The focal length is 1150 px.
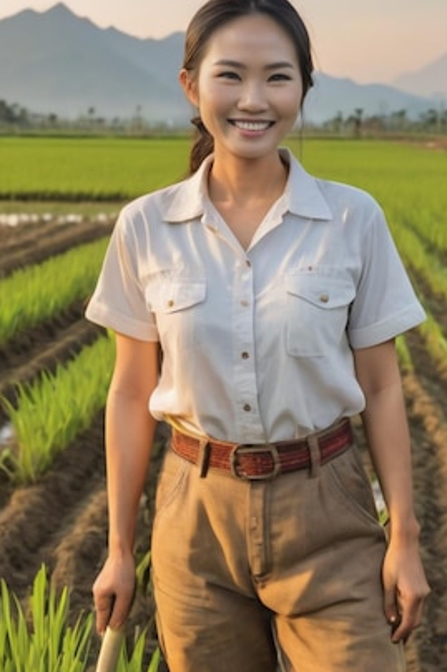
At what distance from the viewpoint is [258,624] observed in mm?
1800

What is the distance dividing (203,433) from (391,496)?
0.98 feet

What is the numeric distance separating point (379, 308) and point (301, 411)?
201 mm

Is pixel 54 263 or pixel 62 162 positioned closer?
pixel 54 263

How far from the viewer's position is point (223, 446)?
1713 millimetres

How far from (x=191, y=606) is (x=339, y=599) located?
0.24 m

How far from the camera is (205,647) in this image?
1772 millimetres

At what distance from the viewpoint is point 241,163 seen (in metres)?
1.74

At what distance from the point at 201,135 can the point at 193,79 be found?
15cm

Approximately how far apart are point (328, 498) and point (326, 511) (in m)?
0.02

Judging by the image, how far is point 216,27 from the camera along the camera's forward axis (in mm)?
1699

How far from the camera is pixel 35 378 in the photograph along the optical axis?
590cm

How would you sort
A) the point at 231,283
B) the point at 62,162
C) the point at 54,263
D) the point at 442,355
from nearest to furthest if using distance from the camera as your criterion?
the point at 231,283, the point at 442,355, the point at 54,263, the point at 62,162

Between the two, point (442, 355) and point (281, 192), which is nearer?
point (281, 192)

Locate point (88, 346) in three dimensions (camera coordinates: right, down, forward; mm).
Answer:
(-764, 61, 6541)

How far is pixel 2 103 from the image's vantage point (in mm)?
71380

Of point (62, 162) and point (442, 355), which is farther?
point (62, 162)

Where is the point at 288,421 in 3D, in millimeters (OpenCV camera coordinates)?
(95, 125, 1682)

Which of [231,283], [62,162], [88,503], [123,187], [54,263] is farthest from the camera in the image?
[62,162]

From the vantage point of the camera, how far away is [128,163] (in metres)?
26.3

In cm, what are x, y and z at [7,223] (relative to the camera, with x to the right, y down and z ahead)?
(-290, -151, 1549)

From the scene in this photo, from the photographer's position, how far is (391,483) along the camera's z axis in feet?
5.70

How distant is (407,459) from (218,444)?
290 millimetres
